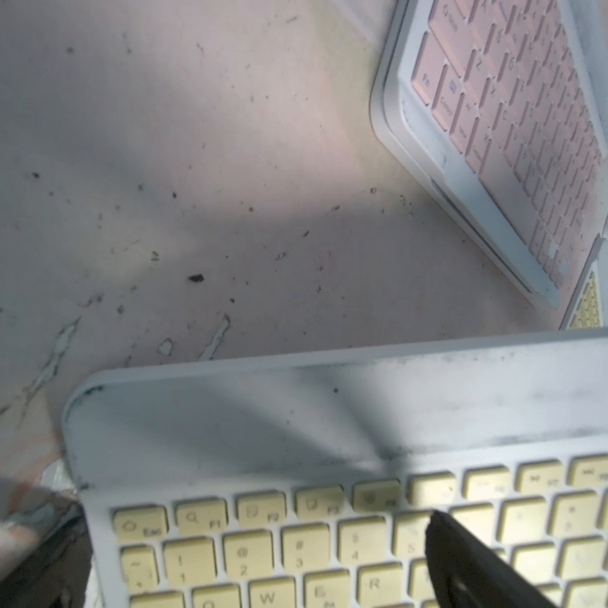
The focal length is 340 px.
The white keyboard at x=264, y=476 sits 11 mm from the gripper's fingertips.
